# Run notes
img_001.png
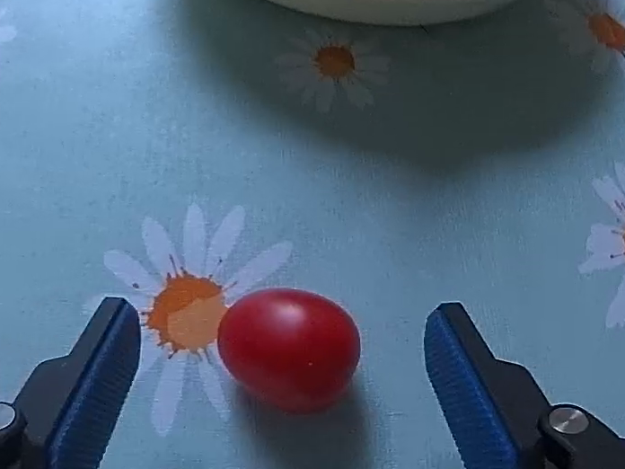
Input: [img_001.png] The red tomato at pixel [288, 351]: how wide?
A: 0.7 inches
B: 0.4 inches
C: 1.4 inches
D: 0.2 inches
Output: C
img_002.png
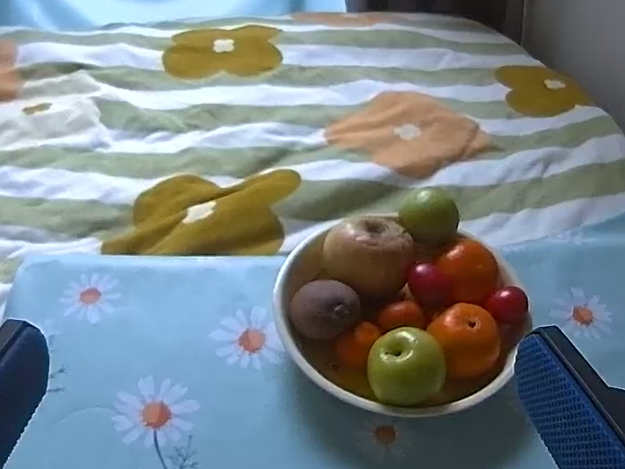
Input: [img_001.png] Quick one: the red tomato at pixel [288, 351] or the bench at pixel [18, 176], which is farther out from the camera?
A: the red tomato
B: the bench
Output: B
